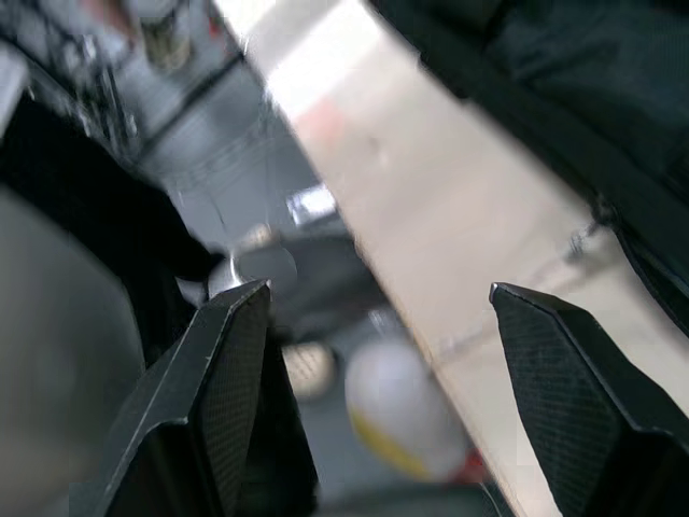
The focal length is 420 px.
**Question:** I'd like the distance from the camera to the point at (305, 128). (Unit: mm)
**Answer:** The depth is 229 millimetres.

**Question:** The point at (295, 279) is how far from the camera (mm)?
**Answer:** The depth is 404 millimetres.

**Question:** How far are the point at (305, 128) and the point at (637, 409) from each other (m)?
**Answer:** They're about 0.202 metres apart.

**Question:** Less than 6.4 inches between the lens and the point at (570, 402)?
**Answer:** Yes.

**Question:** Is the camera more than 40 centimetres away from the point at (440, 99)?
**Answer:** No.

